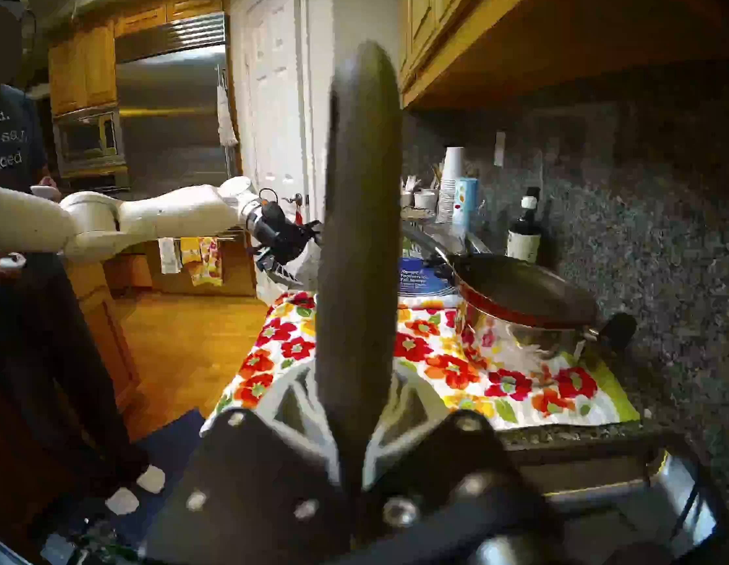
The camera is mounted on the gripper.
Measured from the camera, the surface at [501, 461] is three inches away.
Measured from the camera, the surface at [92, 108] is seventy-eight inches away.
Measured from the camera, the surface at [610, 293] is twenty-one inches away.
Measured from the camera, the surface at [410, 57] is thirty-six inches away.
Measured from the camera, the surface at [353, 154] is three inches away.
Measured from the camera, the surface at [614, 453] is twelve inches away.
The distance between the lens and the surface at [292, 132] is sixty-four inches.
